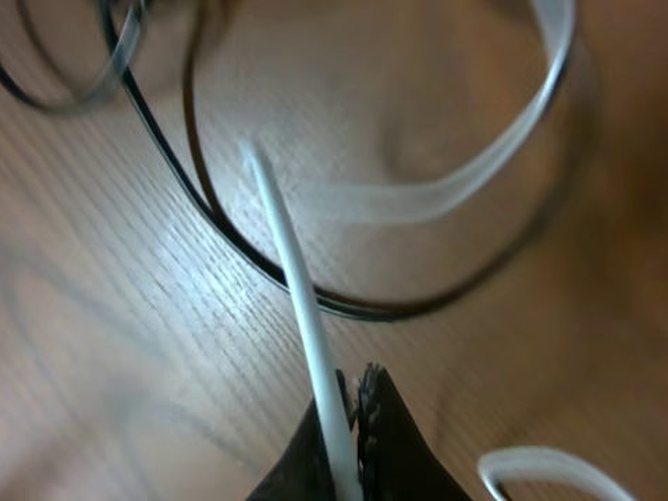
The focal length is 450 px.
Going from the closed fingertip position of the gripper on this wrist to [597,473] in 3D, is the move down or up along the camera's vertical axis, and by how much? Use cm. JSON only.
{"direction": "down", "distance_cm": 6.0}

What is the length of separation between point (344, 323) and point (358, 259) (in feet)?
0.098

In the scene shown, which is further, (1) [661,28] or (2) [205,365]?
(2) [205,365]

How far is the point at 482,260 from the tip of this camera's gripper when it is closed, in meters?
0.104

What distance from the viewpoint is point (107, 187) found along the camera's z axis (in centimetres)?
20.9

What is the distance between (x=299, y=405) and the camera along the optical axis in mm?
213

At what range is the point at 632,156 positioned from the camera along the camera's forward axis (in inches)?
6.10

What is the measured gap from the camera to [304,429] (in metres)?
0.068

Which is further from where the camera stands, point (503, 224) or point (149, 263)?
point (149, 263)

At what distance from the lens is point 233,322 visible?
8.28 inches

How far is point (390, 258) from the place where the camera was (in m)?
0.185

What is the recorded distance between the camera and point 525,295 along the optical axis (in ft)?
0.576

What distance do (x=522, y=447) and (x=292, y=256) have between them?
0.421ft

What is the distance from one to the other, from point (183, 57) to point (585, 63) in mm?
153

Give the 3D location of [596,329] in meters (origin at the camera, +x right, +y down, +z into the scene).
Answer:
(0.102, 0.031, 0.172)

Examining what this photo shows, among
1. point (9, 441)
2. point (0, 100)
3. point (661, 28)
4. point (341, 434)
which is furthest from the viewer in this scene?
point (9, 441)

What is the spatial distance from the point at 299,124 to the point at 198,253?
0.075 metres

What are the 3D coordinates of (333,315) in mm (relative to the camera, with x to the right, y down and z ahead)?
(0, 28, 197)

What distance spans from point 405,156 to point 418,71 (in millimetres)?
31

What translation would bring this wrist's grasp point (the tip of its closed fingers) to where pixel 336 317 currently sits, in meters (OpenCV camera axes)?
(-0.001, -0.005, 0.103)

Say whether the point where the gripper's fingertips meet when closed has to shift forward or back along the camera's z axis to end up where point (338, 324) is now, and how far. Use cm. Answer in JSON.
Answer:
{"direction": "forward", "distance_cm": 10.3}

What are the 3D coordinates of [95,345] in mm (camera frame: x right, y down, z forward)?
(-123, 49, 234)

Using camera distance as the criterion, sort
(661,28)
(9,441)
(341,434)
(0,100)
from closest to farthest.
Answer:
(341,434)
(661,28)
(0,100)
(9,441)

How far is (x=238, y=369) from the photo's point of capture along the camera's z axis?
216 mm

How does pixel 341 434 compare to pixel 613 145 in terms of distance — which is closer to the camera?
pixel 341 434

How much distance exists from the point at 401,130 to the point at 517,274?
7.2 cm

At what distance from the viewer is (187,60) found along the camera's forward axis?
18.5 cm
